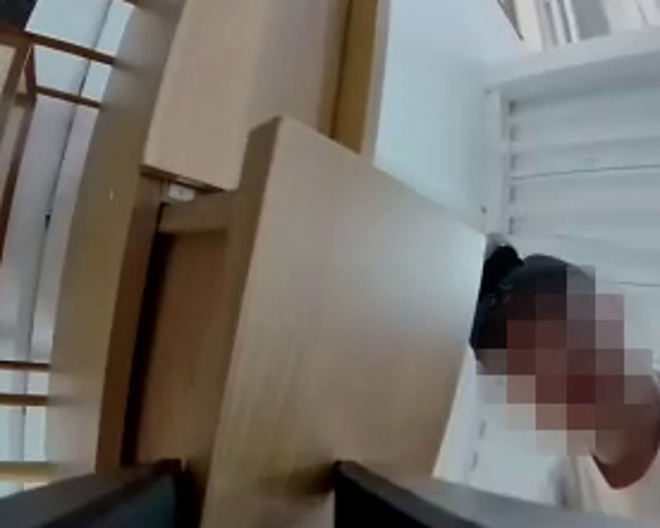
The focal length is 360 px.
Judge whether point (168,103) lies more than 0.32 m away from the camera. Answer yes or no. No.
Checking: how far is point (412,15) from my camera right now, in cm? 194.6 cm.
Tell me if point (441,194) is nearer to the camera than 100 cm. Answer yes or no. No.
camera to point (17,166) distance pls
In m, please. 0.689 m.
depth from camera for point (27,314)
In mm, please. 759 mm.
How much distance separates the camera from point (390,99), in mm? 1732 mm.
